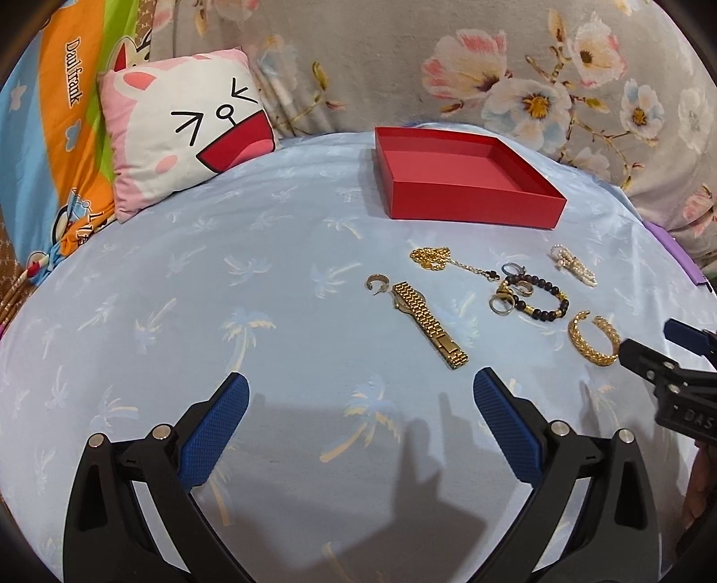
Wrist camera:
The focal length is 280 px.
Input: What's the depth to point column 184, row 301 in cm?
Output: Around 19.6 cm.
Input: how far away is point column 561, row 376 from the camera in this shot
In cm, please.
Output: Somewhere near 14.8 cm.
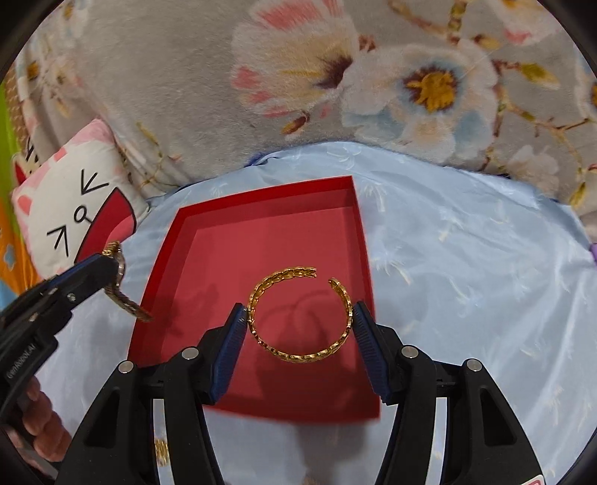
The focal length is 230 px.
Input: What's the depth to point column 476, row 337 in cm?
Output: Around 16.8 cm.
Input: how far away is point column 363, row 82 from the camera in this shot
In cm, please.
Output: Somewhere near 21.5 cm.
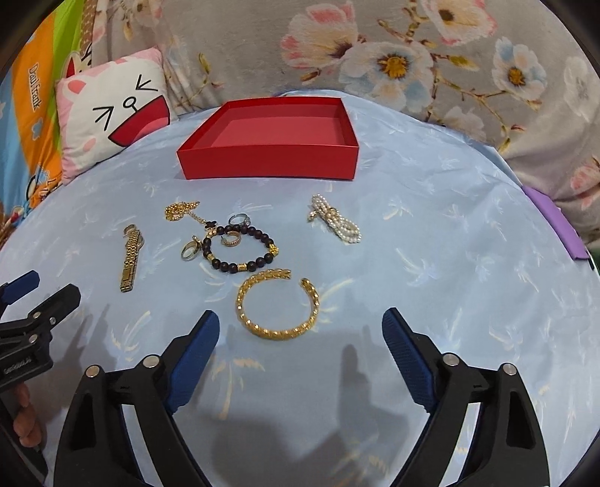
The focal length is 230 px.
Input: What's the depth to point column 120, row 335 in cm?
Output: Around 13.4 cm.
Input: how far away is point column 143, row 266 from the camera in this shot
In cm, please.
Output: Somewhere near 18.3 cm.
